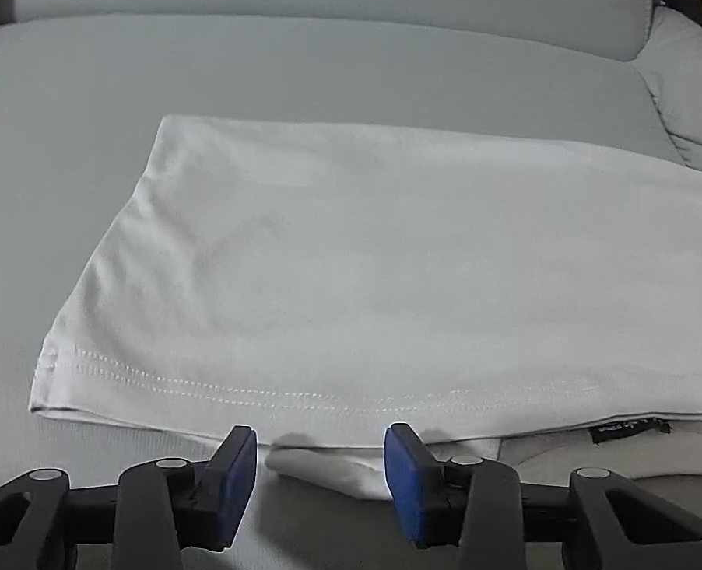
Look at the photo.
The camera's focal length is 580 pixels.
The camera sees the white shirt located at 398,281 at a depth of 26.7 centimetres.
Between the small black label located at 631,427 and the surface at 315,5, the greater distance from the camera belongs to the surface at 315,5.
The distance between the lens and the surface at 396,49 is 51.0 centimetres.
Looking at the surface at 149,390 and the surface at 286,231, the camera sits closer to the surface at 149,390.
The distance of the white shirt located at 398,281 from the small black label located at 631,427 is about 12.3 centimetres.
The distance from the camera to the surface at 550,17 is 57.9 centimetres.
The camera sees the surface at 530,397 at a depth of 21.6 centimetres.
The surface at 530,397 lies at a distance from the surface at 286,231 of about 14.3 centimetres.
